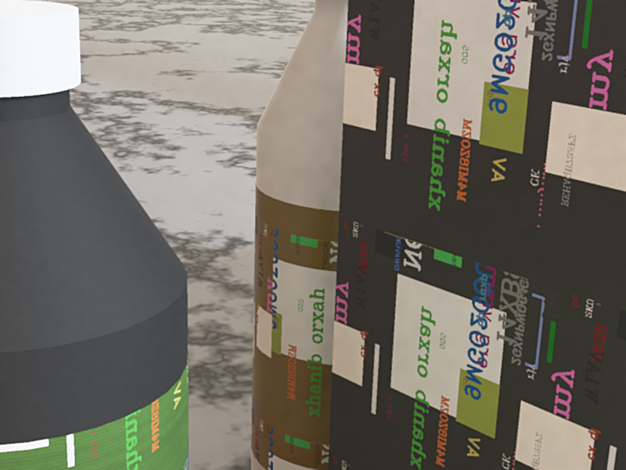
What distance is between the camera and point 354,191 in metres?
0.26

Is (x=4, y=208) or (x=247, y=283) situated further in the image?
(x=247, y=283)

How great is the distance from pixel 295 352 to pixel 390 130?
87mm

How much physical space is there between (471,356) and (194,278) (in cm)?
30.5

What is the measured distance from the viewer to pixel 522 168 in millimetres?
224

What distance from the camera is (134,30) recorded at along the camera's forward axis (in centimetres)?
147.4

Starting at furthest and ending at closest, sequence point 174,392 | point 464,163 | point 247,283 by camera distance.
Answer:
point 247,283
point 464,163
point 174,392

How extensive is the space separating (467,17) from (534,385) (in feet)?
0.27

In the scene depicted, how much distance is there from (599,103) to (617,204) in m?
0.02

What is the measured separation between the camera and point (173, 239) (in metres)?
0.59

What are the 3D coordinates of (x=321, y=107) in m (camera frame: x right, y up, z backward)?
(0.002, 0.035, -0.289)

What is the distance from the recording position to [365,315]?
268 mm

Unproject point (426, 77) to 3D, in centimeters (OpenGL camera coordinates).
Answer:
(2.6, 3.6, -23.9)

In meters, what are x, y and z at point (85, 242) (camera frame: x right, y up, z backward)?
(-0.039, -0.001, -0.179)

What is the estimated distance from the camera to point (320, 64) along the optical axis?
29.2 cm

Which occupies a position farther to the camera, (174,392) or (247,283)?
(247,283)

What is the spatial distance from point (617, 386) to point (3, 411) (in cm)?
12.3

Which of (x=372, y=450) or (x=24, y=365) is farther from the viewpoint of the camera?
(x=372, y=450)

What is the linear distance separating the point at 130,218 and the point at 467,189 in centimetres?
8.2

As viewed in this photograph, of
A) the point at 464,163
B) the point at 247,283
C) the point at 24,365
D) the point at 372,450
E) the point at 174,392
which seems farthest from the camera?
the point at 247,283

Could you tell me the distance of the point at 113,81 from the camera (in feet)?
3.54

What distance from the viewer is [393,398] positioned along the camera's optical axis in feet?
0.87

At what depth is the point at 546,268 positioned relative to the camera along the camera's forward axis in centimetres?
22.4
